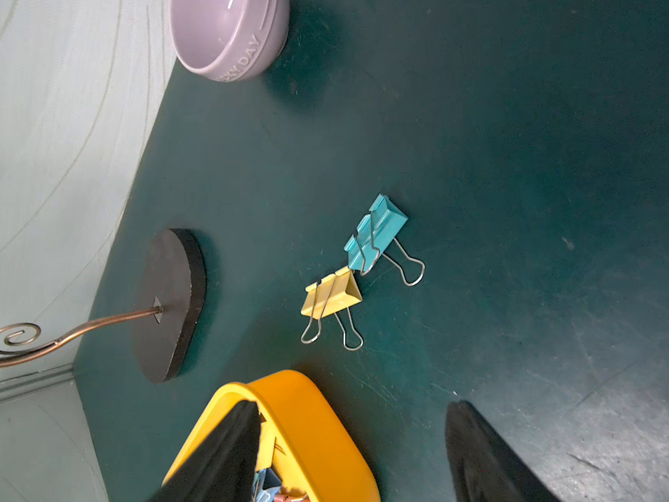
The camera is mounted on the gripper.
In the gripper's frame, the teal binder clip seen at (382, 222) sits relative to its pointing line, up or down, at 1.1cm up.
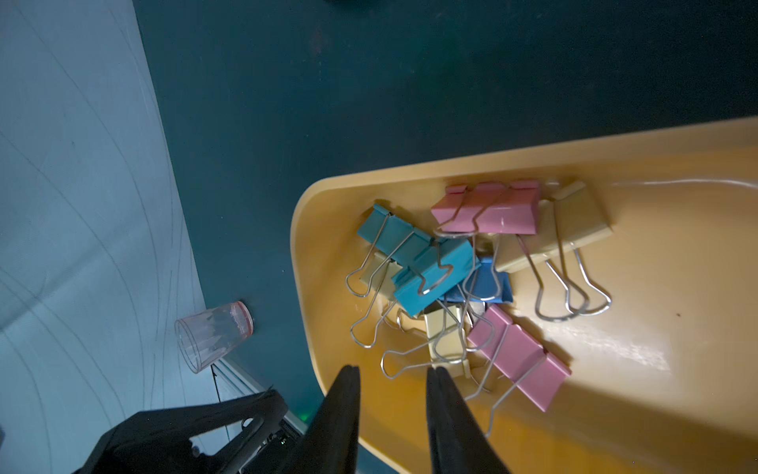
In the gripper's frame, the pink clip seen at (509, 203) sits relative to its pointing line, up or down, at 4.2cm up.
